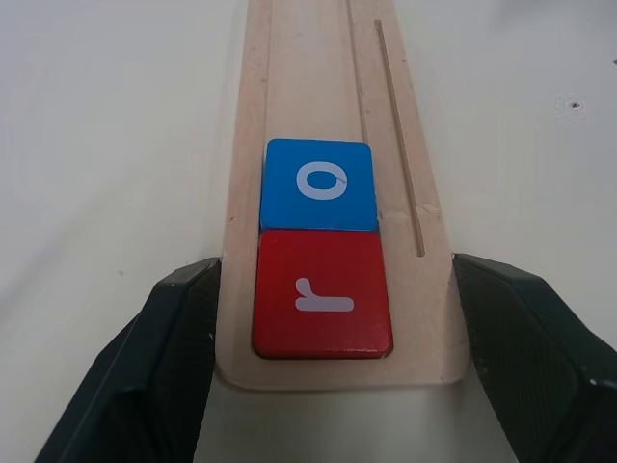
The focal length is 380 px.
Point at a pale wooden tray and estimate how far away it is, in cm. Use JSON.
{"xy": [326, 72], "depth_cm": 14.0}
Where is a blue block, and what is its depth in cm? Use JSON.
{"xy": [318, 182], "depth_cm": 10.6}
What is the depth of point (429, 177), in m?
0.119
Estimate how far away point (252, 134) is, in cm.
12.2
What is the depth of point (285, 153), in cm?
11.0
